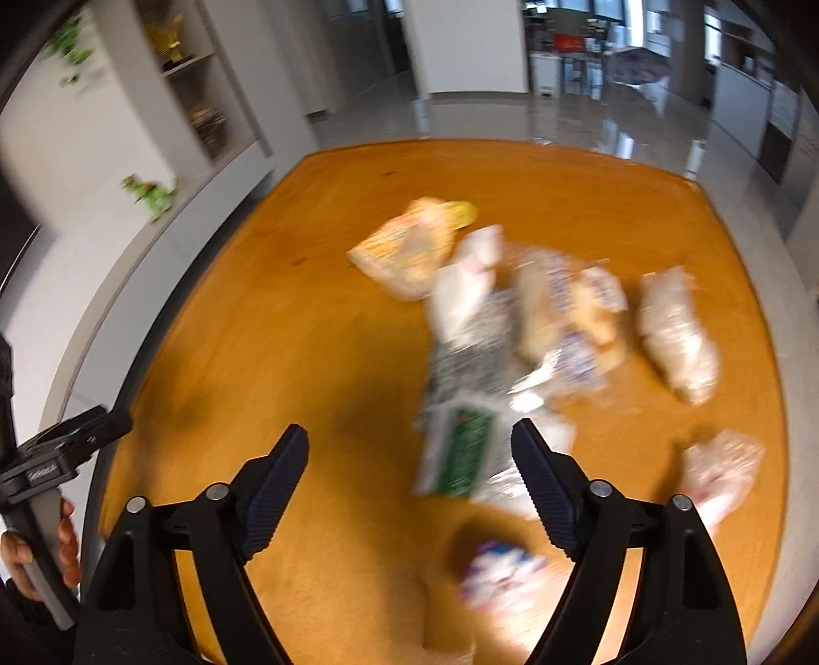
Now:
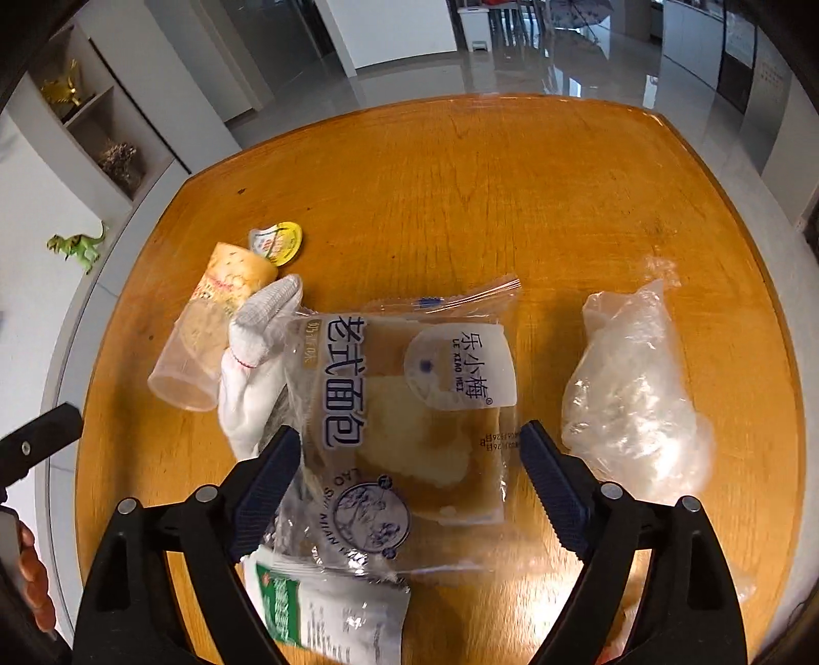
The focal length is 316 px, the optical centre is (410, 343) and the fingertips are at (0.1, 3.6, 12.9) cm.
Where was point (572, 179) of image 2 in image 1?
[611, 223]
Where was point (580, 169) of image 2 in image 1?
[620, 216]
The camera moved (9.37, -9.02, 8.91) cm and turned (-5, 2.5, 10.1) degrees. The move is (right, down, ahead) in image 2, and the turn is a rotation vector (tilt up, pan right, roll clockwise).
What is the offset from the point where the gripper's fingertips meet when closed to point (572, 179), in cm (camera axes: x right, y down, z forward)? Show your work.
In image 1: (611, 223)
Lens distortion: too large to triangulate
Depth ≈ 19.4 cm
Right of the camera ≈ 12.3 cm
Down from the camera ≈ -12.5 cm
Offset = (right, down, depth) - fingertips = (12.3, -12.5, 19.4) - (0.1, 3.6, 12.9) = (12.2, -16.1, 6.5) cm
Is that point where the fingertips would close? no
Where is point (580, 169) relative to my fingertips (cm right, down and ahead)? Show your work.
In image 1: (620, 216)
Lens distortion: too large to triangulate
Depth ≈ 19.7 cm
Right of the camera ≈ 13.6 cm
Down from the camera ≈ -13.9 cm
Offset = (right, down, depth) - fingertips = (13.6, -13.9, 19.7) - (0.1, 3.6, 12.9) = (13.5, -17.5, 6.8) cm
Is that point where the fingertips would close? no
